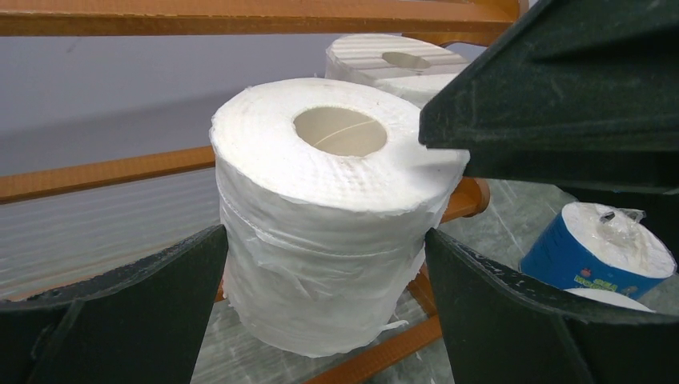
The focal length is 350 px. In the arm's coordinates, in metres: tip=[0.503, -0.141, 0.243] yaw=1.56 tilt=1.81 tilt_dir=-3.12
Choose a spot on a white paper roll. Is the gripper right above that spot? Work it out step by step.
White paper roll: at (335, 190)
Spot straight below the gripper: (324, 234)
Offset right in the picture ≈ 0.000 m
Offset up in the picture ≈ -0.019 m, ignoring height (the point only appears above the landing spot because of the viewpoint)
Picture right, in the arm's axes = (cos(yaw), sin(yaw)) = (cos(1.56), sin(1.56)) = (0.011, 1.000)
Picture up, in the arm's axes = (-sin(yaw), cos(yaw)) = (-1.000, 0.011)
Move = offset right × picture right + offset up × picture up = 0.000 × (0.011, 1.000) + (-0.019) × (-1.000, 0.011) = (0.019, 0.000) m
Target = tip + move = (0.503, -0.141) + (0.019, 0.000) = (0.522, -0.141) m
Length of the move = √(0.019² + 0.000²) = 0.019 m
Lined up (within 0.02 m)? 0.019 < 0.02, so yes
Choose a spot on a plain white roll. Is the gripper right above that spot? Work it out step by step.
Plain white roll: at (368, 64)
Spot straight below the gripper: (324, 234)
Offset right in the picture ≈ 0.020 m
Offset up in the picture ≈ 0.121 m
Picture right, in the arm's axes = (cos(yaw), sin(yaw)) = (cos(1.56), sin(1.56)) = (0.011, 1.000)
Picture up, in the arm's axes = (-sin(yaw), cos(yaw)) = (-1.000, 0.011)
Move = offset right × picture right + offset up × picture up = 0.020 × (0.011, 1.000) + 0.121 × (-1.000, 0.011) = (-0.121, 0.021) m
Target = tip + move = (0.503, -0.141) + (-0.121, 0.021) = (0.382, -0.120) m
Length of the move = √((-0.121)² + 0.021²) = 0.123 m
Lined up (within 0.02 m)? 0.123 ≥ 0.02, so no
